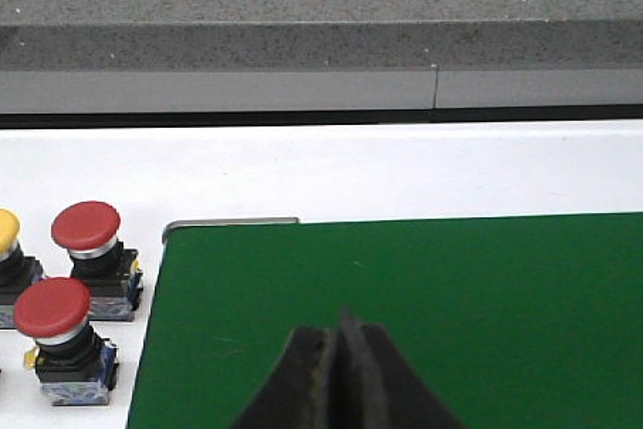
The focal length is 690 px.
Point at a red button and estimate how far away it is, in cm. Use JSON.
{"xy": [53, 306], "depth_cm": 35.6}
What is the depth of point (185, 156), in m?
0.557
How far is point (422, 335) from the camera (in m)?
0.344
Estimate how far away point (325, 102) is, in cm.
58.0
